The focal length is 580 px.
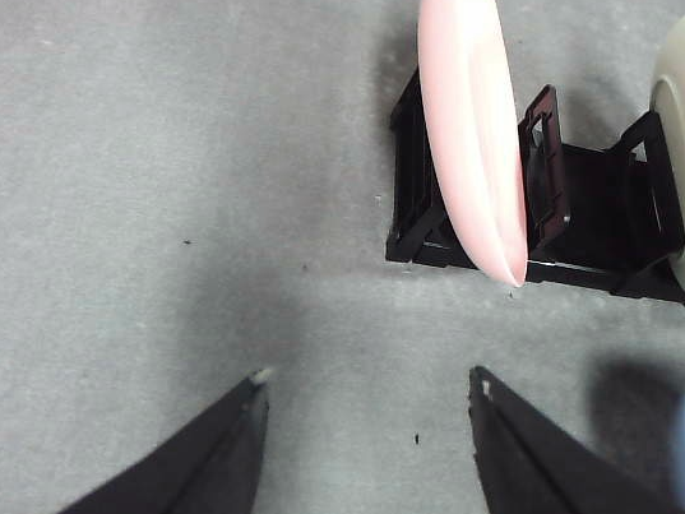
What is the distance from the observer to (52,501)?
288mm

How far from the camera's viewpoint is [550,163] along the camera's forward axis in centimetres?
36.4

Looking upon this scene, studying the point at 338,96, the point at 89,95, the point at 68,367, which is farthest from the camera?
the point at 338,96

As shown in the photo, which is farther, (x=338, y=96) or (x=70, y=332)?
(x=338, y=96)

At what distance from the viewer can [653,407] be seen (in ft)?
1.27

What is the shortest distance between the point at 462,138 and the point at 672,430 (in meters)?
0.27

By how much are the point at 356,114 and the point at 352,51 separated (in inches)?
2.29

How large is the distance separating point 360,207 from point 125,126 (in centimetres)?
15.8

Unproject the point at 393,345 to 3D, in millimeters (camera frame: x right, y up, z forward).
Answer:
(32, -55, 362)

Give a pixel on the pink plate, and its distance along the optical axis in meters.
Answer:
(470, 109), 0.247 meters

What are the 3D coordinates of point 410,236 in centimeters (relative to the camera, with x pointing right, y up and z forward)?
(4.2, 1.3, 35.3)

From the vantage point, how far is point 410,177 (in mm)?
376

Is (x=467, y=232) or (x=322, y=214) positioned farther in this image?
(x=322, y=214)

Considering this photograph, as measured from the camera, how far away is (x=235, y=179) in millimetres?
379

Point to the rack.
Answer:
[591, 214]

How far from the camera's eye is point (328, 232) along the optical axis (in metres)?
0.38

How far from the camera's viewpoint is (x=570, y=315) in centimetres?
40.2

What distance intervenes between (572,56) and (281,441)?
0.41 metres

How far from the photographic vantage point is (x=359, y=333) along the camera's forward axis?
0.36 metres
